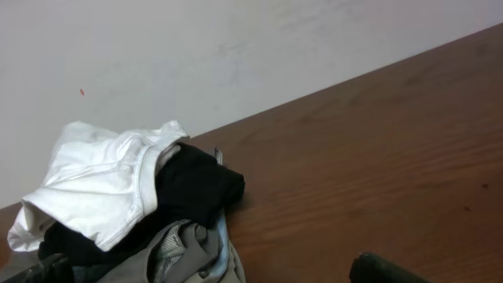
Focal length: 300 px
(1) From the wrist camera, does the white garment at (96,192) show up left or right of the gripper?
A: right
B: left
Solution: B: left
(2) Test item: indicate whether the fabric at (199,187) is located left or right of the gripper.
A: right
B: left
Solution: B: left
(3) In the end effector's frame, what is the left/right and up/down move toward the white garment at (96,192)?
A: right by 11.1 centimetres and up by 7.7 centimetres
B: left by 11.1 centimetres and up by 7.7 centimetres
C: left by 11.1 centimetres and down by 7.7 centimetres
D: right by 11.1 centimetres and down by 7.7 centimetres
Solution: C: left by 11.1 centimetres and down by 7.7 centimetres
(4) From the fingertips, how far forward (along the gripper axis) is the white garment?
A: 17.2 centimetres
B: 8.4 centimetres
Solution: A: 17.2 centimetres
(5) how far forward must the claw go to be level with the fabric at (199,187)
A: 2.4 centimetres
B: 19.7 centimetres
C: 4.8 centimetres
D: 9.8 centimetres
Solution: B: 19.7 centimetres
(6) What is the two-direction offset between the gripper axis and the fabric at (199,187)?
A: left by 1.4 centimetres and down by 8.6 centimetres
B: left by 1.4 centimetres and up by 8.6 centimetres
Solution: A: left by 1.4 centimetres and down by 8.6 centimetres
